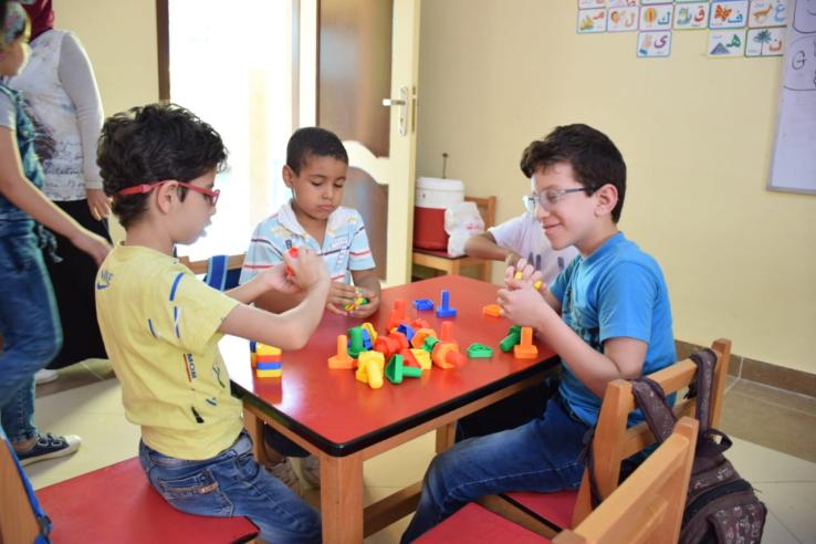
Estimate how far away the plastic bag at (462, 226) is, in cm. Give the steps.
Endpoints: (463, 201), (463, 255)
Real size ≈ 32.1 cm
Size in the image = 255 - 201 = 54 px
Focal length ≈ 660 px
Distance = focal length × real size / size in the image = 660 × 32.1 / 54 = 392.3 cm
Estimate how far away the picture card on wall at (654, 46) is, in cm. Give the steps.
Endpoints: (637, 44), (671, 44)
Real size ≈ 17.1 cm
Size in the image = 671 - 637 = 34 px
Distance = focal length × real size / size in the image = 660 × 17.1 / 34 = 331.9 cm
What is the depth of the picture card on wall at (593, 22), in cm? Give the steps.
Endpoints: (577, 21), (606, 21)
Real size ≈ 15.6 cm
Size in the image = 606 - 577 = 29 px
Distance = focal length × real size / size in the image = 660 × 15.6 / 29 = 355.0 cm
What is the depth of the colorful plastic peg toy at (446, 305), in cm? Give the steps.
Endpoints: (445, 289), (445, 318)
Real size ≈ 7.8 cm
Size in the image = 318 - 289 = 29 px
Distance = focal length × real size / size in the image = 660 × 7.8 / 29 = 177.5 cm
